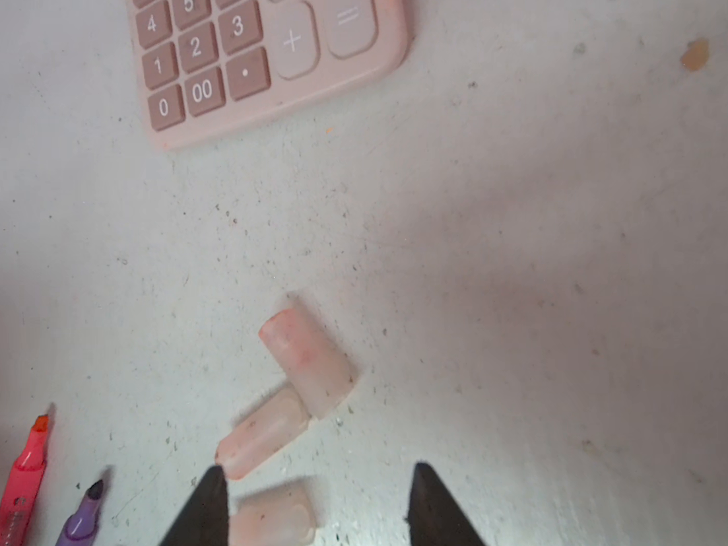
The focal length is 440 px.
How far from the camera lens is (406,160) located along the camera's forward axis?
0.497 ft

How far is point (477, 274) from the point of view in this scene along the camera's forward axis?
0.472 feet

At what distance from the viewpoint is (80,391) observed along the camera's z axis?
0.21 m

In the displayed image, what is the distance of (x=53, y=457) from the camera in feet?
0.73

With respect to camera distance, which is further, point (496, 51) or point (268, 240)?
point (268, 240)

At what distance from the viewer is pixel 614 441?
0.432ft

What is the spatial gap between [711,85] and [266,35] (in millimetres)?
134

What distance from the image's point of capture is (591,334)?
0.13 meters

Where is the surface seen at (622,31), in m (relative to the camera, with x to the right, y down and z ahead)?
(0.071, -0.064, 0.129)

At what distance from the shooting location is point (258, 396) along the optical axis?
6.88 inches

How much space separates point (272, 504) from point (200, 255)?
95 millimetres

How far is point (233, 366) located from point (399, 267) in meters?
0.08

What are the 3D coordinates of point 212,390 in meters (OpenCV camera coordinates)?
(-0.064, 0.045, 0.183)

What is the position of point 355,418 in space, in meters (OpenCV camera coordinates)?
(-0.004, 0.047, 0.159)

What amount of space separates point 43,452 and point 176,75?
0.650 ft

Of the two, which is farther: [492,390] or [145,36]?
[145,36]

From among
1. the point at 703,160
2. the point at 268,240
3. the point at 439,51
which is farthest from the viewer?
the point at 268,240

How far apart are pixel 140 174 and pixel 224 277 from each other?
70mm

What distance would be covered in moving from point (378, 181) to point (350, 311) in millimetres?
44

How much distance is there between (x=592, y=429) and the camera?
133 millimetres

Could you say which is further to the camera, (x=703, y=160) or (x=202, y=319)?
(x=202, y=319)

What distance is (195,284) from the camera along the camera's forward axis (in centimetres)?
18.6

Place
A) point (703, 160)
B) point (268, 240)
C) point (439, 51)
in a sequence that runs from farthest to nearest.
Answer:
1. point (268, 240)
2. point (439, 51)
3. point (703, 160)
